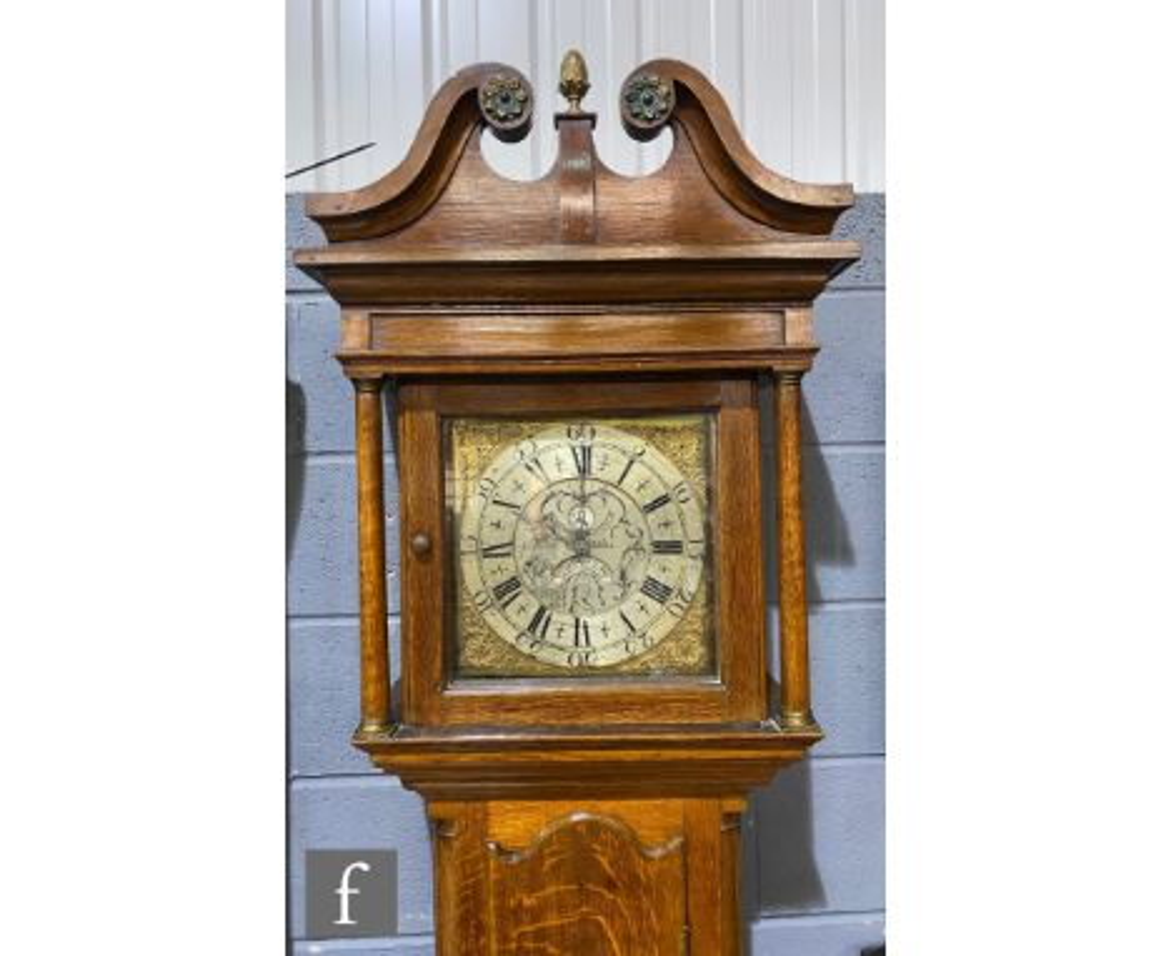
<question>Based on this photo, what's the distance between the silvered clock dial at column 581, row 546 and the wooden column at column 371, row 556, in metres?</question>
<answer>0.230 m</answer>
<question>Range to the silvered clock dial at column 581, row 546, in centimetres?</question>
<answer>160.7 cm</answer>
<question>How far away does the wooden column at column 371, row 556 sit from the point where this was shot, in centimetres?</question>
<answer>157.9 cm</answer>
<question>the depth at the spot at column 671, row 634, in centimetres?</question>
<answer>160.5 cm</answer>
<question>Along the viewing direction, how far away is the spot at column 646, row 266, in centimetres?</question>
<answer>153.7 cm</answer>
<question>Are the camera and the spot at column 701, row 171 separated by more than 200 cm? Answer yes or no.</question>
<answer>No</answer>
